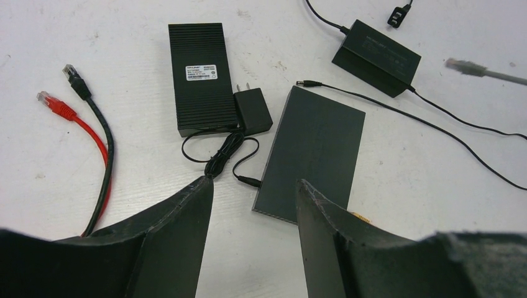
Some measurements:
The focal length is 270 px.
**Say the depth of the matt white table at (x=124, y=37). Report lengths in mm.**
344

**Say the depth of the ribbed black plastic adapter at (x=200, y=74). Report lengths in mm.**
318

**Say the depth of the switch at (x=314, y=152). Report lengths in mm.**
312

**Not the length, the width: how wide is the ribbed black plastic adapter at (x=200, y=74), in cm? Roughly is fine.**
7

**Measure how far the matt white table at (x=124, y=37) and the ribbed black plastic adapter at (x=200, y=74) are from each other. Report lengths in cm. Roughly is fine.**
12

